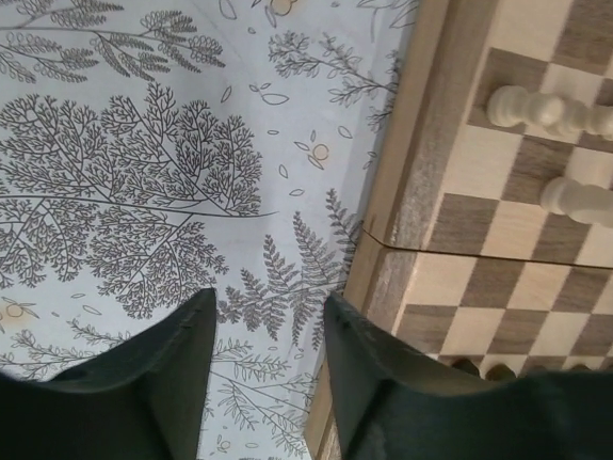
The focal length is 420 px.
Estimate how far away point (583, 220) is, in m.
0.182
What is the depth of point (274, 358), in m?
0.231
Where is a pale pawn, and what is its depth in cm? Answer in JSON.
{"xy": [585, 203], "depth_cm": 17.5}
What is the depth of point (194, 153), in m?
0.179
